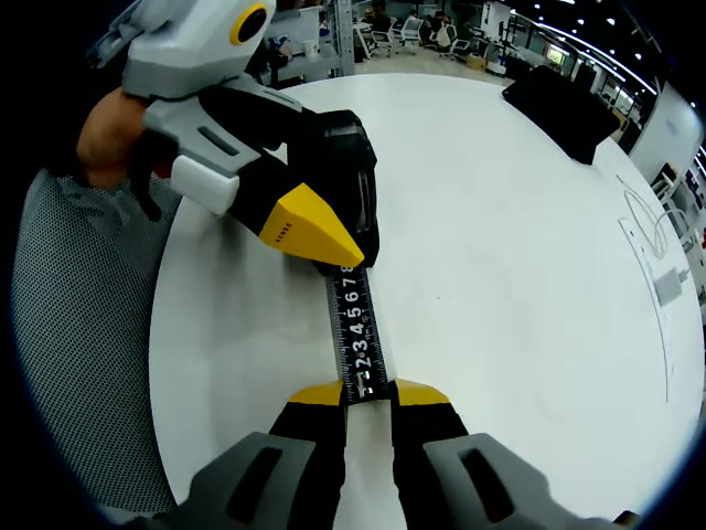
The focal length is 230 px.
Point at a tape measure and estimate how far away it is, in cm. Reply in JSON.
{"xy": [356, 337], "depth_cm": 12.1}
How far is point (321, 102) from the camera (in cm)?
29.0
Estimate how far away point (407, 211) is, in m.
0.18
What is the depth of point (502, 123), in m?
0.26
